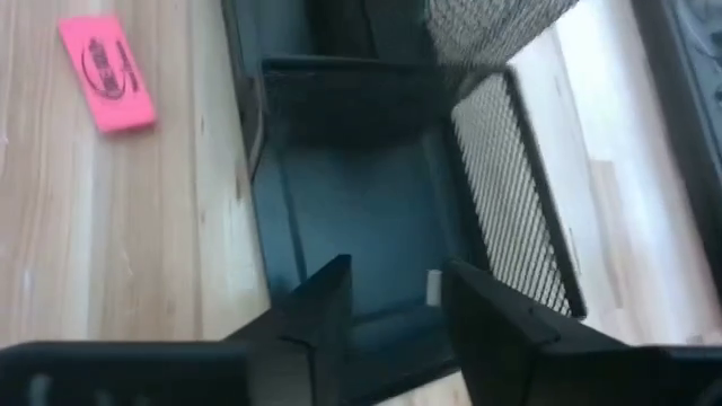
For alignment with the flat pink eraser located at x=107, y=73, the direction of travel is left.
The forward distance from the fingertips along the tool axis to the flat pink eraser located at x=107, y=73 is 4.9 centimeters.
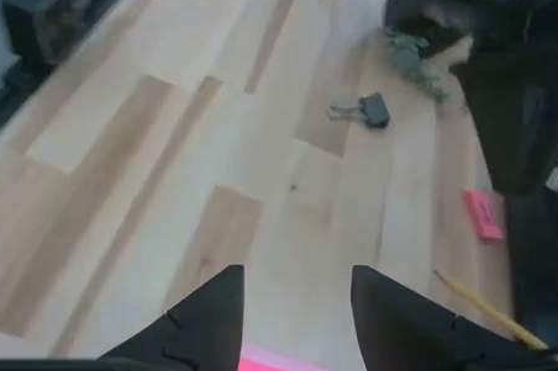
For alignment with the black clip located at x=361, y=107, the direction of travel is right.
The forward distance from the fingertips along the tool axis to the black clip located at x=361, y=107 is 29.4 centimeters.
